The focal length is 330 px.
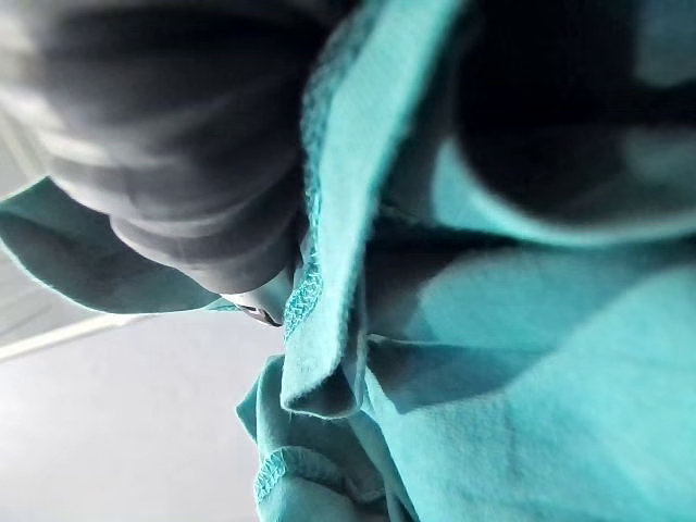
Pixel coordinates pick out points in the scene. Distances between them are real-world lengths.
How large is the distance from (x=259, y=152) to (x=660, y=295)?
6.1cm

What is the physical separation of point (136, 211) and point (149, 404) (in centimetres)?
70.6

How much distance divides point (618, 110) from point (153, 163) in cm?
7.2

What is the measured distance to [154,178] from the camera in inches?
2.48

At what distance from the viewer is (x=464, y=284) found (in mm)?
53

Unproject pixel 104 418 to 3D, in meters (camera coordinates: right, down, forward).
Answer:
(-0.463, 0.288, 0.649)

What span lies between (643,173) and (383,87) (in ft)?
0.093

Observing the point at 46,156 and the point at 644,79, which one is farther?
the point at 46,156

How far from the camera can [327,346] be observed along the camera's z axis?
6.7cm

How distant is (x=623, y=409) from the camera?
0.041 metres

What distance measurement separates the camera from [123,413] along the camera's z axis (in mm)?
644

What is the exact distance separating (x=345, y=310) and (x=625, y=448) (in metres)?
0.045

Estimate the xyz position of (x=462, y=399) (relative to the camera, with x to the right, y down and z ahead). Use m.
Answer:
(0.025, 0.026, 0.067)

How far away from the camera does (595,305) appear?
3.8 cm

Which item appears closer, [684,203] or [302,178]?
[684,203]

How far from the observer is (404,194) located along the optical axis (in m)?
0.048

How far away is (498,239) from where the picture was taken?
0.049m

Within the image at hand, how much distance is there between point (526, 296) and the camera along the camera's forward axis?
0.153 ft

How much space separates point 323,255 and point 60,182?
2.10 inches

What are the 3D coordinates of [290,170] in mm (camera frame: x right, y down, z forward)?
(-10, -22, 70)

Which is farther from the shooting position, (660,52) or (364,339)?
(364,339)
